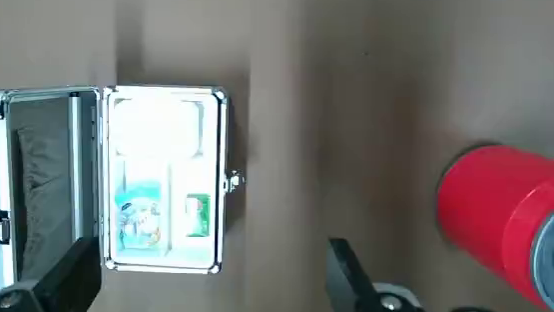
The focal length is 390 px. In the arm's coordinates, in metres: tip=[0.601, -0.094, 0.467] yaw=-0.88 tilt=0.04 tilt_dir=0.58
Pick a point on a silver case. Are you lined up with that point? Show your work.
Silver case: pixel (159, 178)
Where the gripper would land: (234, 125)
Error right in the image ≈ -0.104 m
Error up in the image ≈ -0.066 m
Image right, in the arm's axes = (cos(yaw), sin(yaw)) = (cos(-0.88), sin(-0.88)) = (0.637, -0.771)
Image up, in the arm's axes = (-sin(yaw), cos(yaw)) = (0.771, 0.637)
Move = error right × image right + error up × image up = -0.104 × (0.637, -0.771) + (-0.066) × (0.771, 0.637) = (-0.117, 0.038) m
Target = tip + move = (0.601, -0.094) + (-0.117, 0.038) = (0.484, -0.056) m
Distance to move = √((-0.117)² + 0.038²) = 0.123 m
Lined up (within 0.02 m)? 0.123 ≥ 0.02, so no
